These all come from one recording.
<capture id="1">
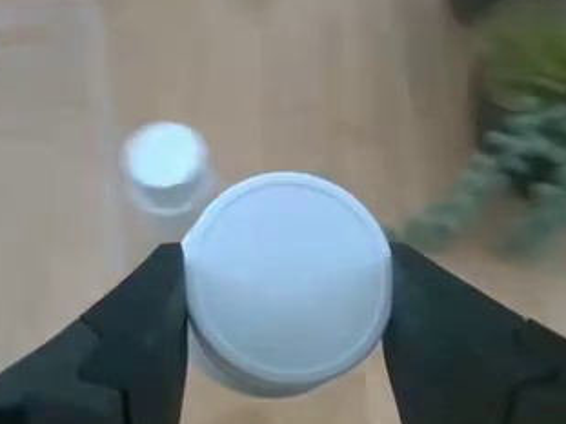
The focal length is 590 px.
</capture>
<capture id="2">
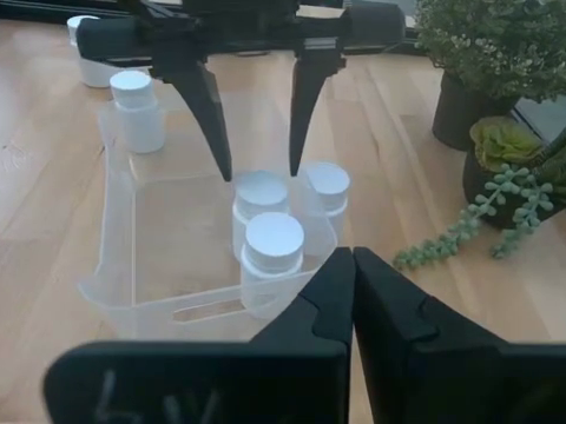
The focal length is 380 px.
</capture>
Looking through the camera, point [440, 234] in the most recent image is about 34.4 centimeters away.
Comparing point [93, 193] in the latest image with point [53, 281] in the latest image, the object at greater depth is point [93, 193] in the latest image.
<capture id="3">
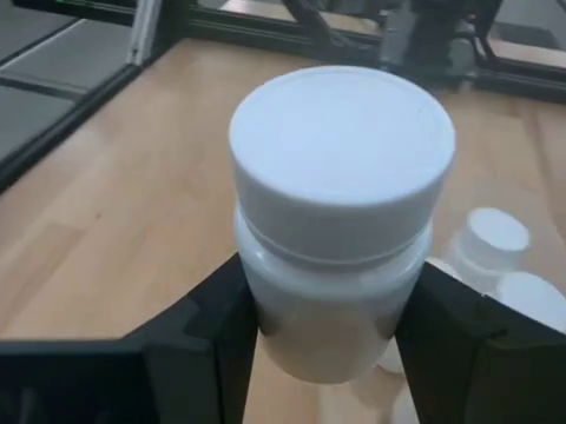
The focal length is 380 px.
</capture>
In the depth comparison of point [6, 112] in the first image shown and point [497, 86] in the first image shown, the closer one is point [497, 86] in the first image shown.
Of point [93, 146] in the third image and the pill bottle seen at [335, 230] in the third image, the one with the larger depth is point [93, 146] in the third image.
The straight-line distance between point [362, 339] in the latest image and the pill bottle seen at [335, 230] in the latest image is 3.4 centimeters.
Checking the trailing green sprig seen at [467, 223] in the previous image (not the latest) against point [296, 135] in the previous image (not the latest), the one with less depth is point [296, 135] in the previous image (not the latest).
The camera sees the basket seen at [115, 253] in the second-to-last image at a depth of 30.5 centimeters.
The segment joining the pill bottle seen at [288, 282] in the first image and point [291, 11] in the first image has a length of 34.9 centimeters.
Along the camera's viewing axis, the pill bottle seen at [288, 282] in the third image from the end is 9.6 centimeters out.
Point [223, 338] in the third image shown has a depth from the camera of 6.8 centimeters.
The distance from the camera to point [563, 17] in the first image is 29.5 centimeters.
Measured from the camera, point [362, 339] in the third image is 7.5 centimeters away.
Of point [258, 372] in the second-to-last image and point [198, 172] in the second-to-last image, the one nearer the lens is point [258, 372] in the second-to-last image.
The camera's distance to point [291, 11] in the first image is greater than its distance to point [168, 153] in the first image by 14.9 centimeters.
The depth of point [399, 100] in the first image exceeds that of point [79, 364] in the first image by 30.8 centimeters.
